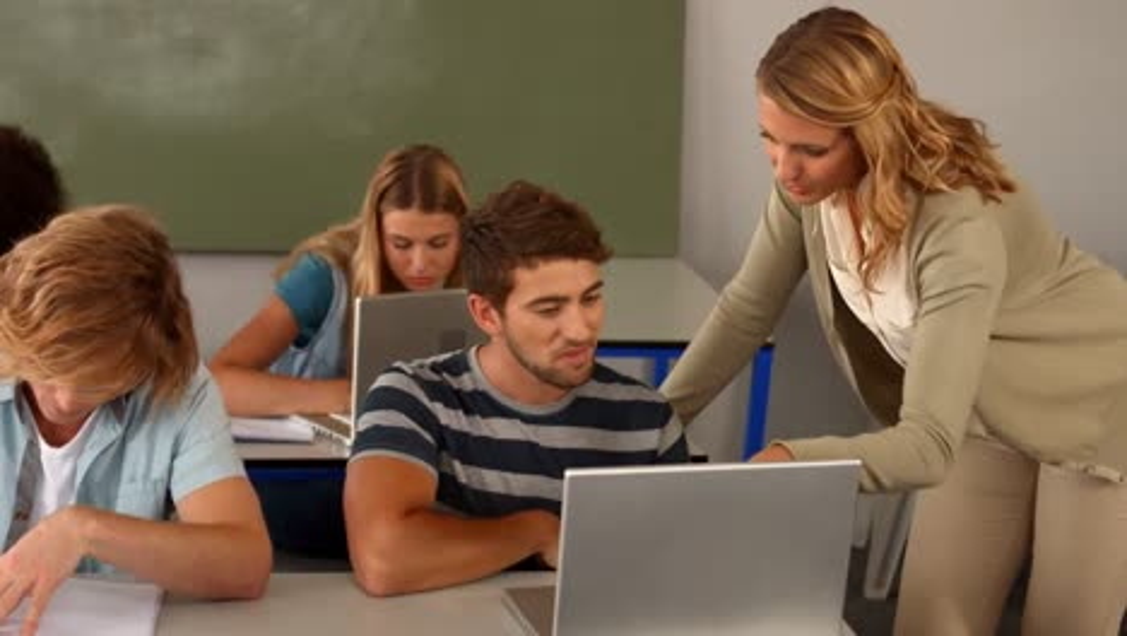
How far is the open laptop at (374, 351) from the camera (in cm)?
307.4
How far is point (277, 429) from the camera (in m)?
3.334
